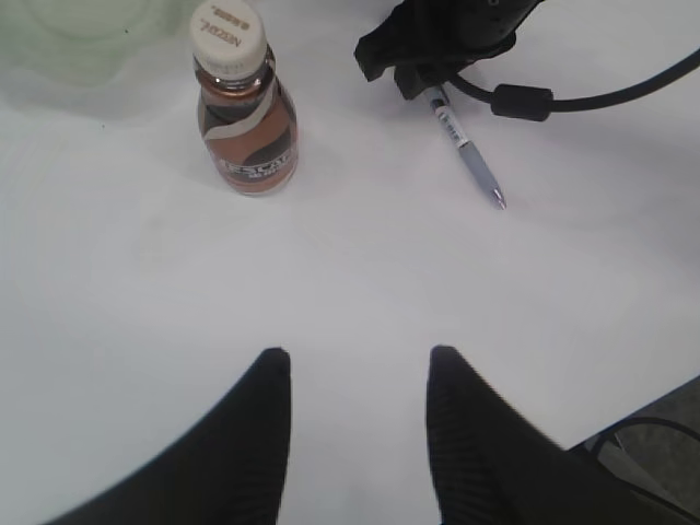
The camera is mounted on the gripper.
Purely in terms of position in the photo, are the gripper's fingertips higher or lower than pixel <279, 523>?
higher
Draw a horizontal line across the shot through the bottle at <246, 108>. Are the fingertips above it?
no
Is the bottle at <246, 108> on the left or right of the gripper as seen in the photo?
left
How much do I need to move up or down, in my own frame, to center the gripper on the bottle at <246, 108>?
39 millimetres up
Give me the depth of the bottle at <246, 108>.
about 272 millimetres
